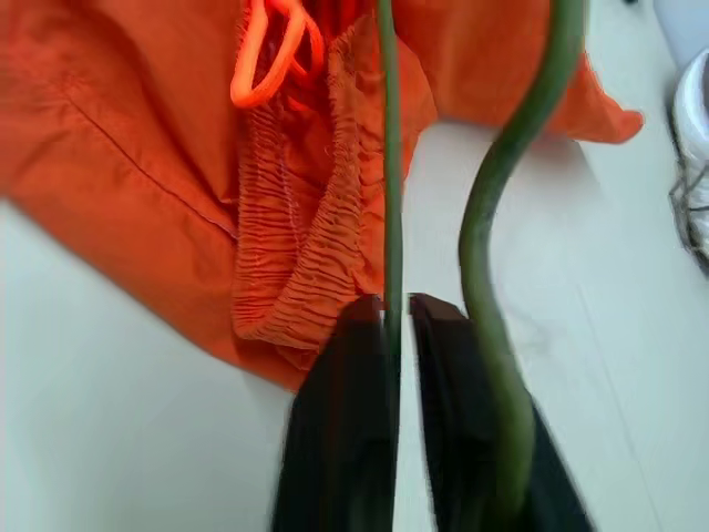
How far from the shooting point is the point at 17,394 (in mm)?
124

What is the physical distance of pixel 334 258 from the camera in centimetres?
13.6

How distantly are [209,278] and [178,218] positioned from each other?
0.024m

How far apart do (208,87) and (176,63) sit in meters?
0.013

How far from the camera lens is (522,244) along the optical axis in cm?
28.6

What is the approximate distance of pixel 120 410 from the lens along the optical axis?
0.449 feet

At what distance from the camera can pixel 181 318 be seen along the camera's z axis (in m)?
0.150

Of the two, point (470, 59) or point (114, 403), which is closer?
point (114, 403)

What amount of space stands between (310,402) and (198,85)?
13.5 centimetres

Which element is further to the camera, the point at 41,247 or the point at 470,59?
the point at 470,59

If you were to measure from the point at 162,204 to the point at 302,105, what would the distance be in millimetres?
67

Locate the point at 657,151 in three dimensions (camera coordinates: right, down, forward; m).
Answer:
(0.325, -0.123, 0.453)

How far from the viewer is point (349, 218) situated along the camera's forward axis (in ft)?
0.446

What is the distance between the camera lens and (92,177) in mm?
142

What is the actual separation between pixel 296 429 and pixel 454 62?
8.68 inches

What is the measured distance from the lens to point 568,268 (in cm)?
31.1

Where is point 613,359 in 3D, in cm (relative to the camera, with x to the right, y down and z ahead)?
(19.4, 6.8, 31.7)

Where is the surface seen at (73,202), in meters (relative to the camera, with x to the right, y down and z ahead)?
(-0.088, -0.021, 0.138)

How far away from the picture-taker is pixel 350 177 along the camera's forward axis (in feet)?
0.450

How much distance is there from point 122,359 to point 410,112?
0.494 feet

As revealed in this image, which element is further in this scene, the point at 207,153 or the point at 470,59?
the point at 470,59
